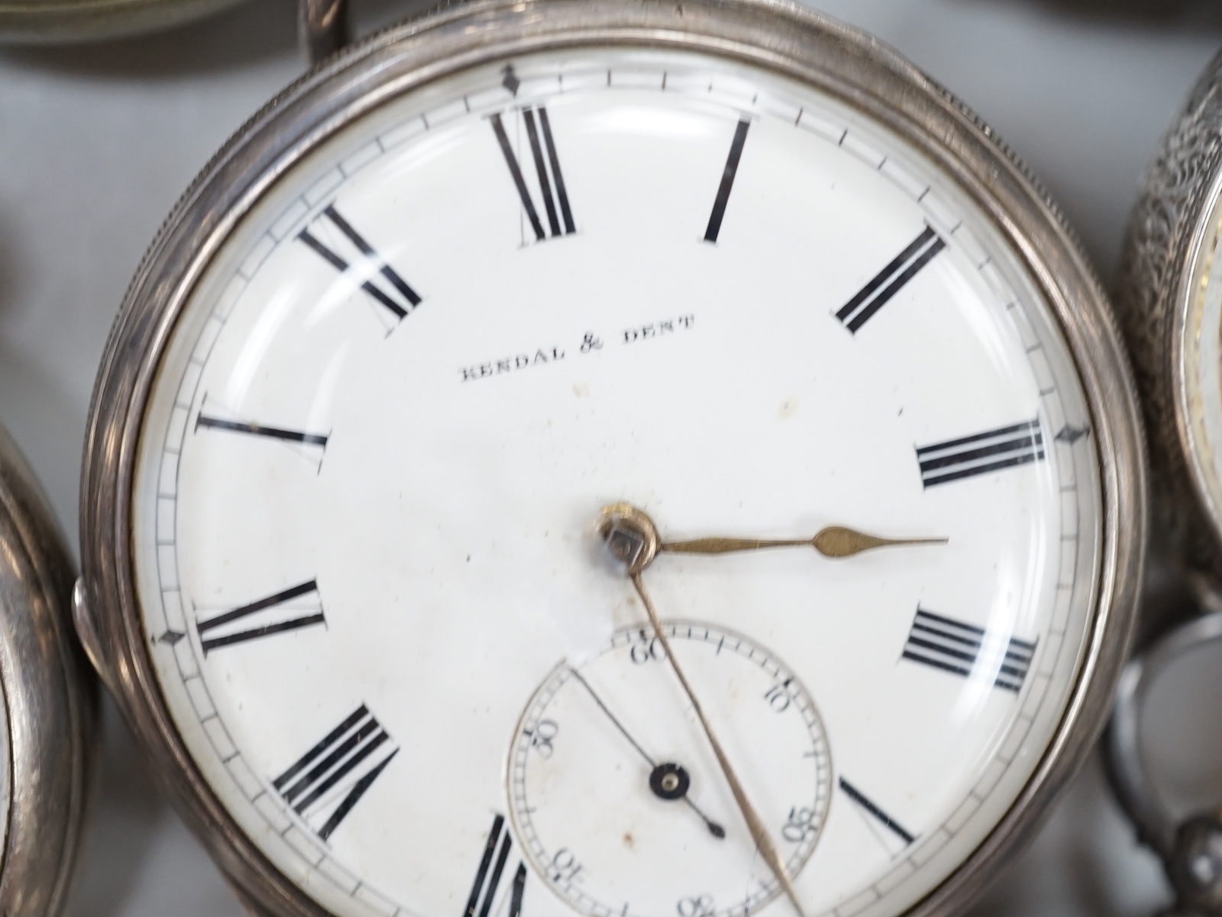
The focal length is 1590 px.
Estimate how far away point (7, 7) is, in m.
0.080
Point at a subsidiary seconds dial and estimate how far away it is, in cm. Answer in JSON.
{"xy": [665, 782], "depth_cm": 7.6}
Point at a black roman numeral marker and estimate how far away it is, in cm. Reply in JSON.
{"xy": [981, 453], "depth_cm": 7.6}
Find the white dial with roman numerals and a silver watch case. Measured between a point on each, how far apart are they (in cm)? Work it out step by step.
White dial with roman numerals: at (494, 472), depth ≈ 7.5 cm
Silver watch case: at (487, 45), depth ≈ 7.2 cm
Gap in the image plane ≈ 1.9 cm
Depth gap = 7.5 − 7.2 = 0.3 cm
Total distance = √(gap in the image plane² + depth gap²) = √(1.9² + 0.3²) = 1.9 cm
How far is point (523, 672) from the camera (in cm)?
7.5
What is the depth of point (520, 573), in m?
0.075
